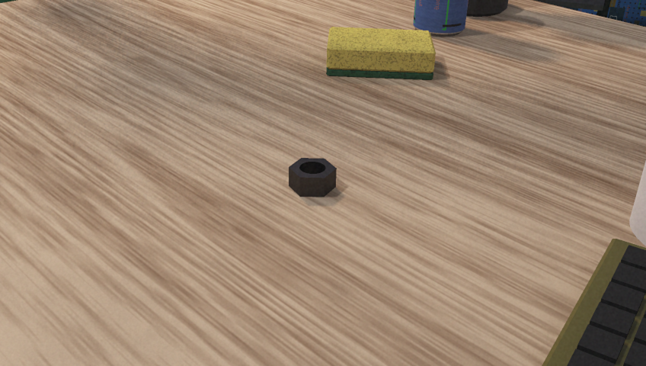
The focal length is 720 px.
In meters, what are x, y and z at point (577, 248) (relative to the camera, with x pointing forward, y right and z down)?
(0.399, 0.141, 0.036)

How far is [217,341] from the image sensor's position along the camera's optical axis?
12.85 inches

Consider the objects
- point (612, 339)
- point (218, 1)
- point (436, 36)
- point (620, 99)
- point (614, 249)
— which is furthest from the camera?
point (218, 1)

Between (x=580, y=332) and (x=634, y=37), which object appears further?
(x=634, y=37)

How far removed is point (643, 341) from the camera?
30.9 centimetres

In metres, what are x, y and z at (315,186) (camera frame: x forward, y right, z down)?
(0.437, -0.004, 0.002)

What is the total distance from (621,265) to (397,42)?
324 millimetres

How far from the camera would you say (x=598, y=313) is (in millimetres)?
324

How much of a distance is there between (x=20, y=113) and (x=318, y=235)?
27.1cm

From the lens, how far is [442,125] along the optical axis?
21.22 inches

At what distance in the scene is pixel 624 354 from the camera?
1.001 ft

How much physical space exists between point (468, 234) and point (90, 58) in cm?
40.0

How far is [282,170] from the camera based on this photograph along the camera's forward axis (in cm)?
47.0

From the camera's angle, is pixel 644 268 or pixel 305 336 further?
pixel 644 268

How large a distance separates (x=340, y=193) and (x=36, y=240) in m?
0.177

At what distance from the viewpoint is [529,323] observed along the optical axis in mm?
343

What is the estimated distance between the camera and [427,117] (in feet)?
1.810
